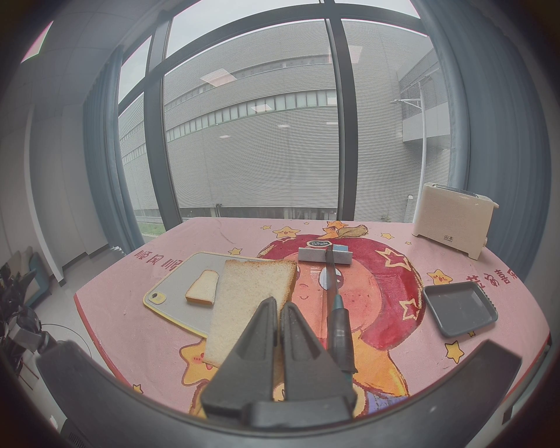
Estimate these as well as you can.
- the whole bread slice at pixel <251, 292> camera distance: 9cm
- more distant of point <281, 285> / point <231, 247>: Point <231, 247>
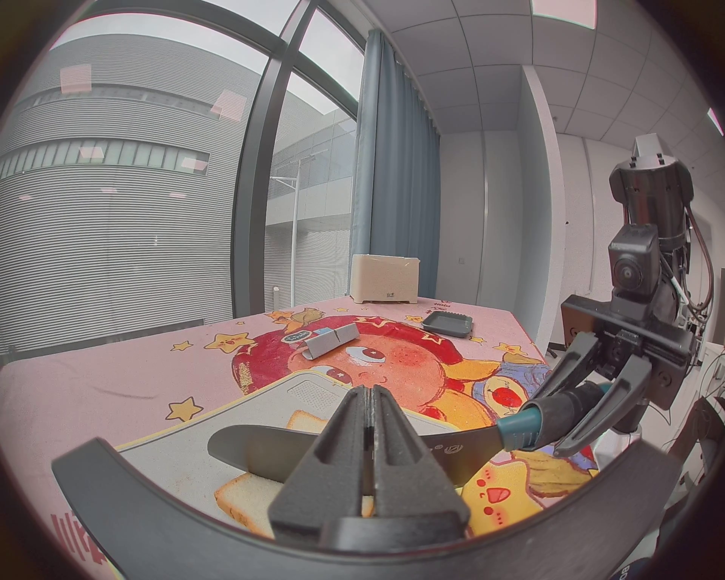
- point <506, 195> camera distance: 198cm
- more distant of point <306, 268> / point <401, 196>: Point <401, 196>
